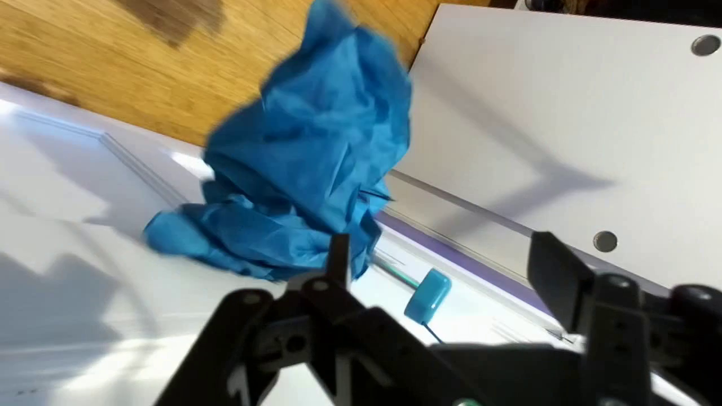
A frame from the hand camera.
How far does point <97, 230> sit from point <410, 49>, in centimetres?
about 150 centimeters

Is point <517, 164> more distant from the camera than 300 centimeters? Reply YES or NO.
NO

Tell me how far into the scene point <410, 43> sits, measured from the camera. Answer in centimetres.
about 163 centimeters

Depth-wise, point <644, 116> or point <517, 22>: which comes first?
point <644, 116>

Is the separation between point <97, 230> and the camera under 16 centimeters? Reply YES or NO.
NO

Which of these is closer to the viewer: point <168, 64> or point <410, 49>?
point <168, 64>

Between point <410, 43> and point <517, 164>, how far is it, in centimetres?
about 67 centimeters

